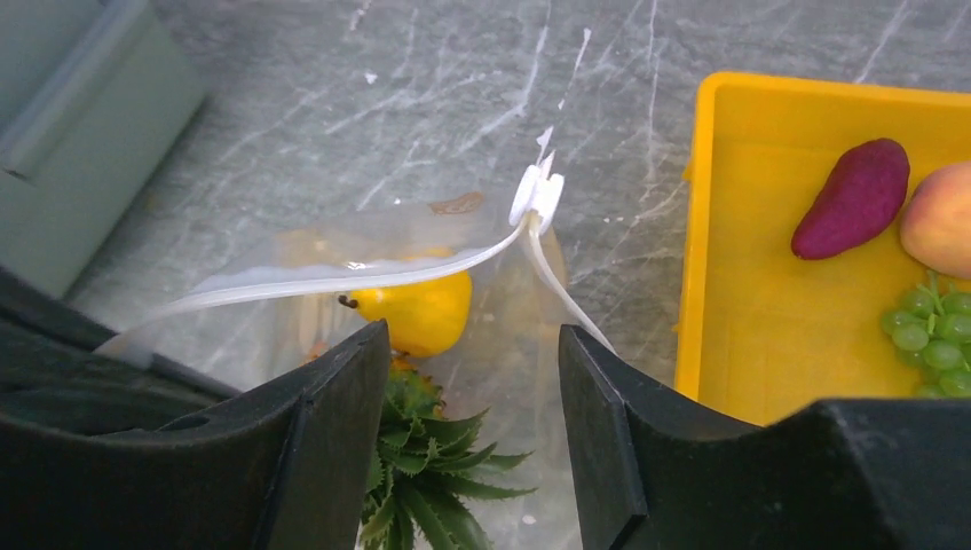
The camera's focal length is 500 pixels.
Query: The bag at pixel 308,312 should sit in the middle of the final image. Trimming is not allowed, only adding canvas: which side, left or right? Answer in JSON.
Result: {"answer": "left"}
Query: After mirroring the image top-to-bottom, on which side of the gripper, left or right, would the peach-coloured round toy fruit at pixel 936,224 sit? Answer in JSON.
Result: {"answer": "right"}
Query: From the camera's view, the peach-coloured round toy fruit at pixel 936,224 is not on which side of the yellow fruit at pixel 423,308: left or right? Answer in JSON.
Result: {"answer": "left"}
